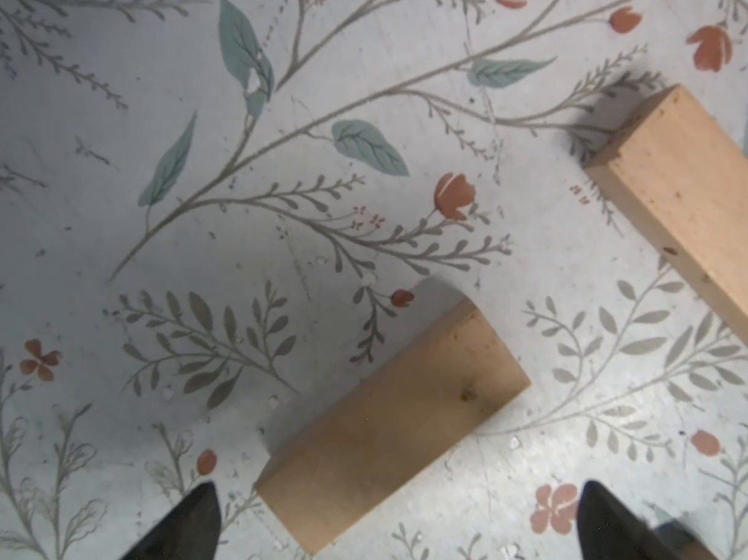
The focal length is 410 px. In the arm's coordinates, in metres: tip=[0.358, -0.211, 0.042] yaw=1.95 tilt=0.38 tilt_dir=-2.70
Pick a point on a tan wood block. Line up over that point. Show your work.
Tan wood block: at (679, 178)
Going straight down, the gripper lands at: (395, 469)
Offset right in the image ≈ 0.069 m
Offset up in the image ≈ 0.071 m
Image right, in the arm's axes = (cos(yaw), sin(yaw)) = (cos(1.95), sin(1.95)) = (-0.370, 0.929)
Image up, in the arm's axes = (-sin(yaw), cos(yaw)) = (-0.929, -0.370)
Move = offset right × image right + offset up × image up = 0.069 × (-0.370, 0.929) + 0.071 × (-0.929, -0.370) = (-0.091, 0.038) m
New position = tip + move = (0.358, -0.211) + (-0.091, 0.038) = (0.267, -0.173) m
Distance to move = √((-0.091)² + 0.038²) = 0.099 m
Already lined up (within 0.02 m)? 0.099 ≥ 0.02, so no
